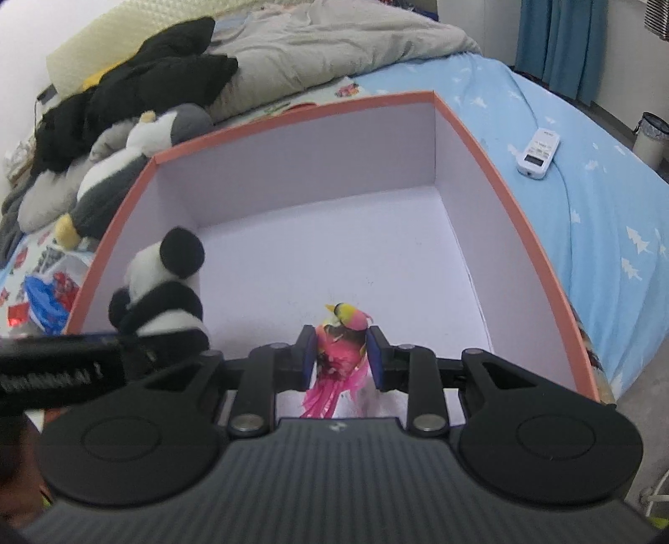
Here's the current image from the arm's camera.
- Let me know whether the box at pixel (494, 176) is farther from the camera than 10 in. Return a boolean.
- False
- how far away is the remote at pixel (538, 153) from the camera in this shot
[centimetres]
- Roughly 34.2 cm.
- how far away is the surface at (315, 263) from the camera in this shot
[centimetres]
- Roughly 30.5 cm.
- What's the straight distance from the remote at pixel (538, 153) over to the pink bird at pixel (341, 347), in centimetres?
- Roughly 38.5 cm.
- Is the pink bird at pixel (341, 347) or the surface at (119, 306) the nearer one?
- The pink bird at pixel (341, 347).
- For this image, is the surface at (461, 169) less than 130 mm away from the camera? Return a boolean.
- False
